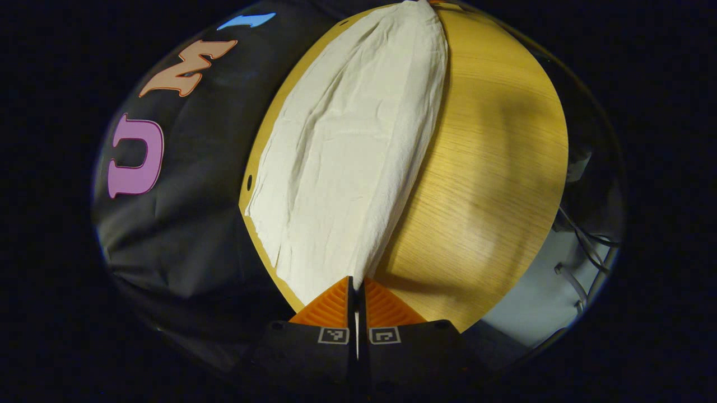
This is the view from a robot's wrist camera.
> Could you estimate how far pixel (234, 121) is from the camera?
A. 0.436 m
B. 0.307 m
A
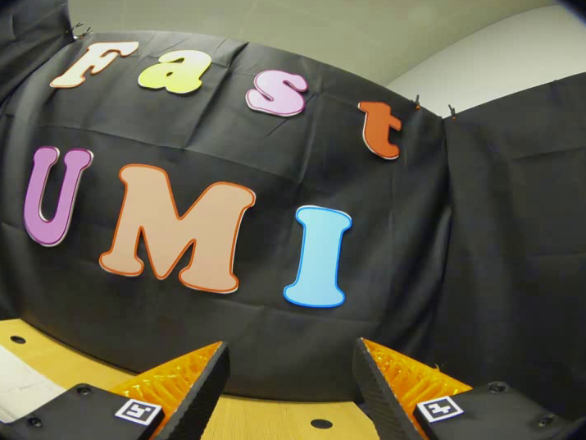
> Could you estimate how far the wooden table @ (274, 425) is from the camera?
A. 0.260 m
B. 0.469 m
B
